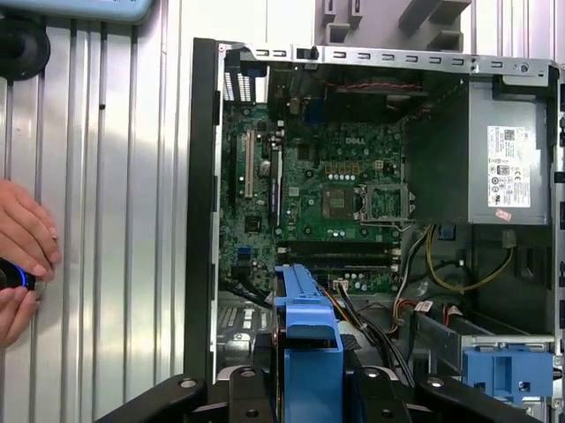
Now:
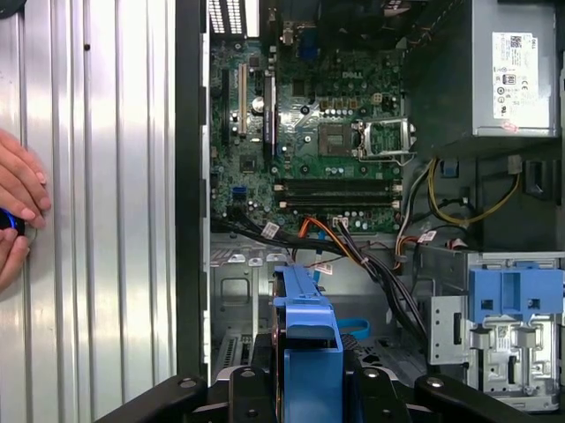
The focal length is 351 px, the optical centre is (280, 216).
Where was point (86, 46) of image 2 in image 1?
[102, 105]
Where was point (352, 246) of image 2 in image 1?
[351, 311]
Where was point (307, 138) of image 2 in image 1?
[311, 201]
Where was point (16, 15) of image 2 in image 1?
[36, 76]
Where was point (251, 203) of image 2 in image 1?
[255, 263]
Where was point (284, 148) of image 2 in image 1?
[288, 210]
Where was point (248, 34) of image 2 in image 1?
[257, 101]
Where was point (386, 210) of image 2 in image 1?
[385, 271]
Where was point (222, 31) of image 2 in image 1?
[232, 99]
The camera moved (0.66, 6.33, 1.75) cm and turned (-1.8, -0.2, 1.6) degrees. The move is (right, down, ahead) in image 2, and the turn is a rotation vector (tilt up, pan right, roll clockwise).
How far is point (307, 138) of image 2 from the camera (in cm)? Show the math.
In image 1: (311, 201)
Lens distortion: small
With the camera's turn undone = (311, 201) rotated by (1.8, 0.2, -1.6) degrees = (312, 189)
Parallax in y = 189 - 138 = 51 px
Pixels from centre = 189 - 216 = -27 px
Depth = (focal length · move down - pixels from centre · move ahead) / parallax = (351 · 6.33 - (-27) · 1.75) / 51 = (2221.83 - (-47.25)) / 51 = 2269.08 / 51 = 44.5 cm
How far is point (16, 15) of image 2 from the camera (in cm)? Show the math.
In image 1: (36, 76)
Lens distortion: small
With the camera's turn undone = (36, 76) rotated by (1.8, 0.2, -1.6) degrees = (31, 70)
Parallax in y = 70 - 15 = 55 px
Pixels from centre = 70 - 216 = -146 px
Depth = (focal length · move down - pixels from centre · move ahead) / parallax = (351 · 6.33 - (-146) · 1.75) / 55 = (2221.83 - (-255.5)) / 55 = 2477.33 / 55 = 45.0 cm
